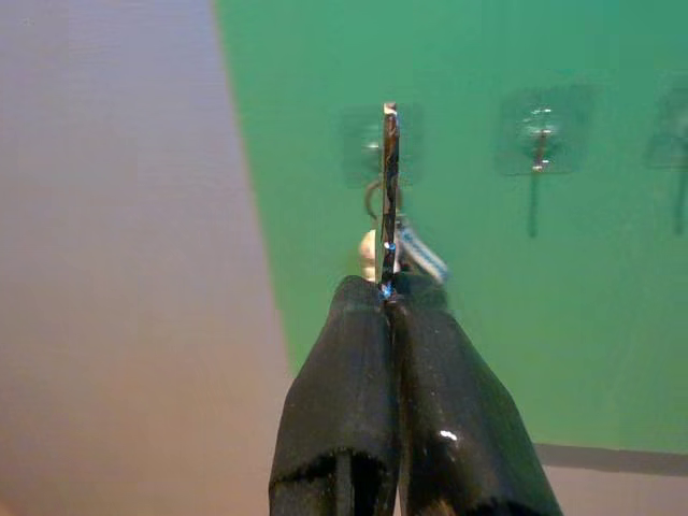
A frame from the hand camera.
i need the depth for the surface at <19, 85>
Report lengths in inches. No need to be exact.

around 12 inches

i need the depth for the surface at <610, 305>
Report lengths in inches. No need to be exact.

around 13 inches

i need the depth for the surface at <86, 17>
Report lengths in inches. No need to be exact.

around 10 inches

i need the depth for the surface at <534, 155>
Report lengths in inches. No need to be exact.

around 11 inches

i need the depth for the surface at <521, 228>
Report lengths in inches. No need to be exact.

around 12 inches

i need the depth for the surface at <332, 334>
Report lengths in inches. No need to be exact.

around 3 inches

